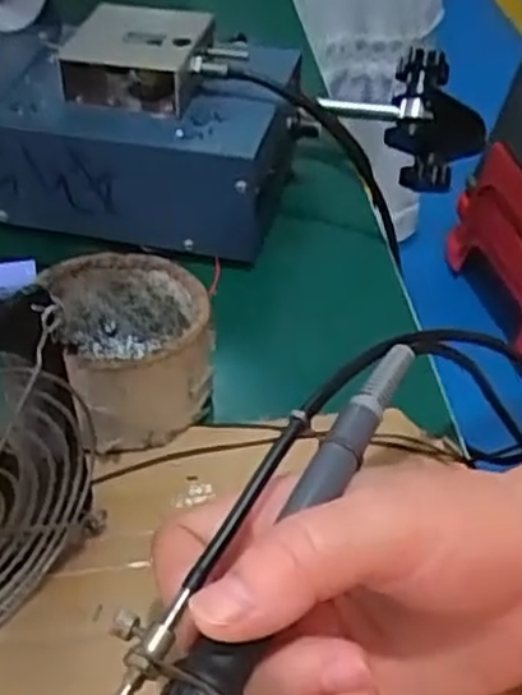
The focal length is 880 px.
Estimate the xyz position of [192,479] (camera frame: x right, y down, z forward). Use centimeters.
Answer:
(-2.9, 5.5, 36.4)

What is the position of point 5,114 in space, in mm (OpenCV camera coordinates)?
(-135, -123, 463)

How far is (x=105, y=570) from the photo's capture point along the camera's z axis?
0.334 meters

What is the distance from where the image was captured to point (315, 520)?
0.241m

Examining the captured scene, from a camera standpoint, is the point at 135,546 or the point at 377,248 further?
the point at 377,248

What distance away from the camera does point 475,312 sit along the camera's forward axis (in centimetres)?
167.7

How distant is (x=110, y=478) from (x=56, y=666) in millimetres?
85

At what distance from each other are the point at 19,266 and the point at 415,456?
0.730 feet

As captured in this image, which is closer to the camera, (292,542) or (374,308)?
(292,542)

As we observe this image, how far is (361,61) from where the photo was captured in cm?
124.5

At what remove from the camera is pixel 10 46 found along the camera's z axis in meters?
0.508

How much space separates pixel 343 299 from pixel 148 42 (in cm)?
17.7

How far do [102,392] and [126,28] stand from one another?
0.711ft

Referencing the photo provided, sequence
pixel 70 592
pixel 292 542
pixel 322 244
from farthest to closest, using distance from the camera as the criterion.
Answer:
1. pixel 322 244
2. pixel 70 592
3. pixel 292 542

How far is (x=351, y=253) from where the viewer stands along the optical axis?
1.649 ft

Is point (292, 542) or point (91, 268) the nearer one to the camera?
point (292, 542)

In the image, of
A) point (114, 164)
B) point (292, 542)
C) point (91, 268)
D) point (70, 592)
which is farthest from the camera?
point (114, 164)

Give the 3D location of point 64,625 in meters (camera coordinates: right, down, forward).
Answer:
(-0.072, 0.102, 0.316)

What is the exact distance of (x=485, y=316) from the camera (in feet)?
5.559

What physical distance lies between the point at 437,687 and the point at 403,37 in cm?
112.7

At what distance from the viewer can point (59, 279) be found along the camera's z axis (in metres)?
0.401

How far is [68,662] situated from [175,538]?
7.3 cm

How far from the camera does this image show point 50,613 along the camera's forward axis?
319 mm
